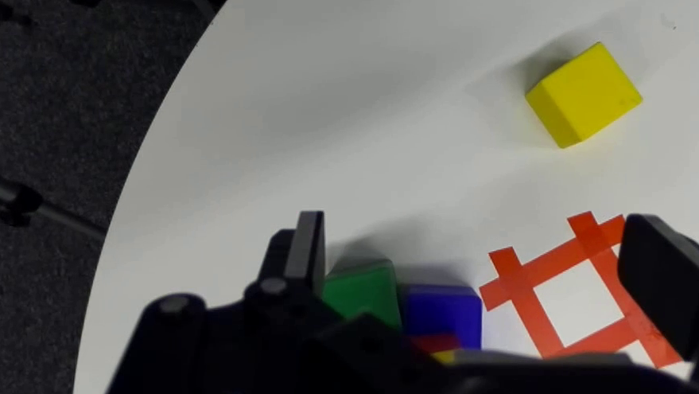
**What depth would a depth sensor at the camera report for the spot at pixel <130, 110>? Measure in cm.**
About 121.7 centimetres

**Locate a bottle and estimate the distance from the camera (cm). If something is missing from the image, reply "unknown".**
unknown

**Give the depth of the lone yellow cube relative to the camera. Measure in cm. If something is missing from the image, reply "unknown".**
About 35.4 centimetres

